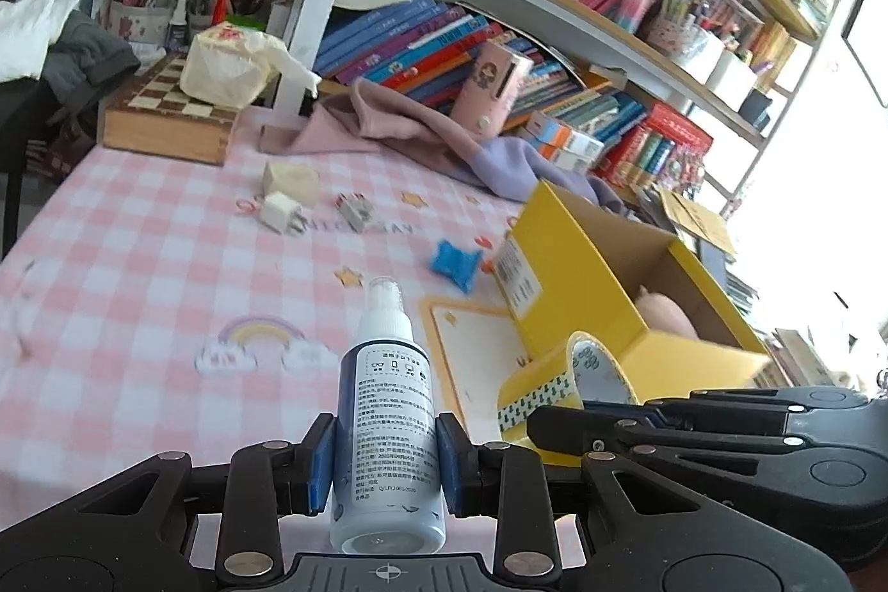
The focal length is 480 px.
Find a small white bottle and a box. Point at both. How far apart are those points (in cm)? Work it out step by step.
Small white bottle: at (387, 500), depth ≈ 11.5 cm
Box: at (575, 267), depth ≈ 39.8 cm
Offset in the image plane ≈ 18.4 cm
Depth offset = 39.8 - 11.5 = 28.3 cm
Distance = sqrt(offset in the image plane^2 + depth offset^2) = sqrt(18.4^2 + 28.3^2) = 33.8 cm
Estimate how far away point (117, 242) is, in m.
0.354
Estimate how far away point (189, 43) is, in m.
0.701
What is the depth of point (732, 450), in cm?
10.9
